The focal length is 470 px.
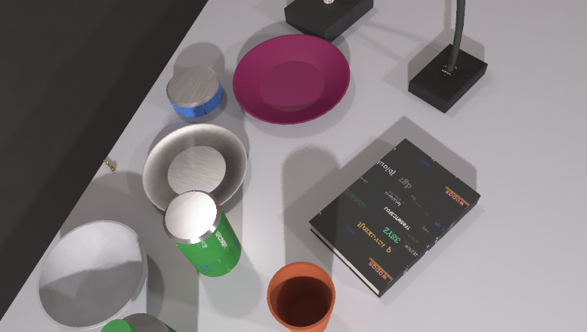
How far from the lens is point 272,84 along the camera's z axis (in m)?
0.758

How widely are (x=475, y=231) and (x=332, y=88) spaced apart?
0.969ft

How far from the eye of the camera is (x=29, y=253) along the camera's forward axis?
108.2 cm

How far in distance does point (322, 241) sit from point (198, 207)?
17.9 cm

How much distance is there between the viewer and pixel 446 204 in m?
0.598

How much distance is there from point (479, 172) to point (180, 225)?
15.81 inches

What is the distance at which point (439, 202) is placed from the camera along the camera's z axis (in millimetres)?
600

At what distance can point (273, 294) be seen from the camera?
50.2 cm

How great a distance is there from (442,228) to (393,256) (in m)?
0.070

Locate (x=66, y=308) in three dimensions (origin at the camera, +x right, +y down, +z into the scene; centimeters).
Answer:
(-28.3, 17.9, 58.4)

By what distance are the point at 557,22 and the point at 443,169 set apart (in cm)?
35.7

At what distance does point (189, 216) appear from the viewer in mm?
518

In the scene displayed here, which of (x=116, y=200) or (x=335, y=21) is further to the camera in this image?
(x=335, y=21)

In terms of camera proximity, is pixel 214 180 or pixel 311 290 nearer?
pixel 311 290

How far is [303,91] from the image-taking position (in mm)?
744

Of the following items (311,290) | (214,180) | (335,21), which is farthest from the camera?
(335,21)

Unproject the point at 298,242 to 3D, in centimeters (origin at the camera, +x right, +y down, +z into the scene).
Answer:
(0.6, 10.0, 61.9)

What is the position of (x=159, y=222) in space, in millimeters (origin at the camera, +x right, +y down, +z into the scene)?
(-187, 79, 655)

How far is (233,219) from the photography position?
0.646 meters

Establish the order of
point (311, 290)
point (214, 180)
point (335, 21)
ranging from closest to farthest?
1. point (311, 290)
2. point (214, 180)
3. point (335, 21)

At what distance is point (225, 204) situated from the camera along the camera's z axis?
65.9cm

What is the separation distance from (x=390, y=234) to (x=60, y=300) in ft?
1.386
